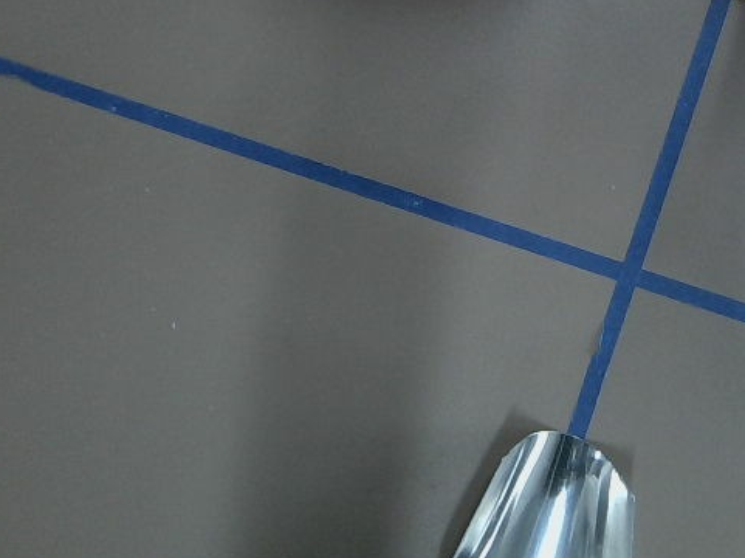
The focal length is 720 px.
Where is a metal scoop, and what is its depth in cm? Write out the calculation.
Pixel: (556, 507)
Endpoints: (484, 498), (634, 498)
Apparent size = 634 - 484 = 150 px
Physical size ≈ 7.7 cm
Depth = focal length * physical size / apparent size = 720 * 7.7 / 150 = 37.0 cm
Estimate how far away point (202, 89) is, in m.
0.381
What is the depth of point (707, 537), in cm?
37.5
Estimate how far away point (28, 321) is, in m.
0.379
